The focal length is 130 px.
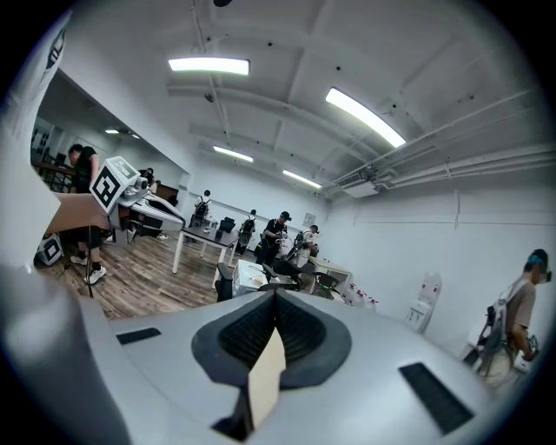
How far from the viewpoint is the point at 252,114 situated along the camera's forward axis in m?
2.364

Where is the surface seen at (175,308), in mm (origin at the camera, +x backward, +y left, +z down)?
(-1059, 1095, 904)

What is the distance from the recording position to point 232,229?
15.012ft

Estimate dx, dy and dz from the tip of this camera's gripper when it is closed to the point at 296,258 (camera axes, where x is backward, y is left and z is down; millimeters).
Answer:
(-3070, -478, 776)

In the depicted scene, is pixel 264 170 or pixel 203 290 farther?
pixel 264 170

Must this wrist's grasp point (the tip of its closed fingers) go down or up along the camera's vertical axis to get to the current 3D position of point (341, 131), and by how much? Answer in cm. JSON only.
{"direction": "up", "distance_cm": 184.8}

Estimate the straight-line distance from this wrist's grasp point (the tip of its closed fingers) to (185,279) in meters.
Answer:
2.225

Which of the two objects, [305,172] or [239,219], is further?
[239,219]

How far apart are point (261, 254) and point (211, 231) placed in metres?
1.046

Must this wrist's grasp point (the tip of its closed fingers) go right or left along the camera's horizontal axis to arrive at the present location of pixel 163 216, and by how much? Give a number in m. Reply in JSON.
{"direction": "left", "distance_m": 0.194}

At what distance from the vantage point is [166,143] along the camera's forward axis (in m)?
2.523

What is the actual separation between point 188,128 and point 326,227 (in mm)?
5885

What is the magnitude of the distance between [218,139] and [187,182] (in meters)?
1.982

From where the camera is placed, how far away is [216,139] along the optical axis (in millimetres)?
3234

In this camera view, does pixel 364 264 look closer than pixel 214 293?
No

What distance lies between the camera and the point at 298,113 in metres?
2.094

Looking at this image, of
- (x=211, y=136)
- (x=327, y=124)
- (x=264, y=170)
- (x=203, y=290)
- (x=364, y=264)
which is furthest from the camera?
(x=264, y=170)

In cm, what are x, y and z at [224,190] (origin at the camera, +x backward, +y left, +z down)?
(-442.6, 189.6, -122.9)

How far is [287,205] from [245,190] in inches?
64.44

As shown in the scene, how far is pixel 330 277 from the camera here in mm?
2397

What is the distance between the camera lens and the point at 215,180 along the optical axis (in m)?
4.345

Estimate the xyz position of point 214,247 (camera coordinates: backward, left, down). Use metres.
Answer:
(-3.749, 1.934, 0.675)

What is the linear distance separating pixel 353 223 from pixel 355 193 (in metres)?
0.884

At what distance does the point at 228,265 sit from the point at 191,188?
11.034ft

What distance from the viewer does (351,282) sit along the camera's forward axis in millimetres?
2786

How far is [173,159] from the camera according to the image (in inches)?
119.56

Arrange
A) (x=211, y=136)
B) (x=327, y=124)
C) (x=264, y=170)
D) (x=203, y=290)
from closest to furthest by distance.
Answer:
(x=203, y=290) < (x=327, y=124) < (x=211, y=136) < (x=264, y=170)
